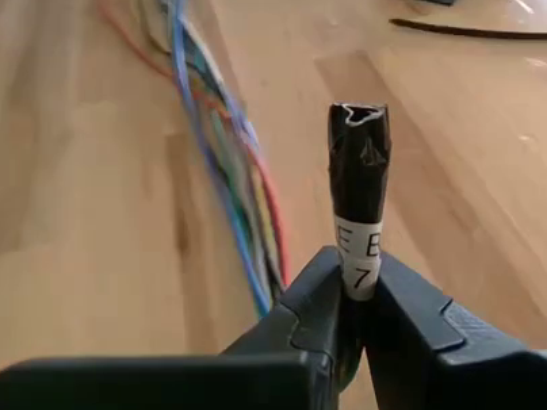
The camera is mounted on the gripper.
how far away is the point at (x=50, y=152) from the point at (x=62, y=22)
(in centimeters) 13.5 centimeters
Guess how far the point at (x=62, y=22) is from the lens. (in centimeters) 30.7 centimeters
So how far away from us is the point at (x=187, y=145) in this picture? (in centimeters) 21.3 centimeters
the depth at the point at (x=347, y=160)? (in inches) 2.8 inches
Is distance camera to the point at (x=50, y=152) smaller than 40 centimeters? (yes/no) Yes
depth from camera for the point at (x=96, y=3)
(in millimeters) 319 millimeters
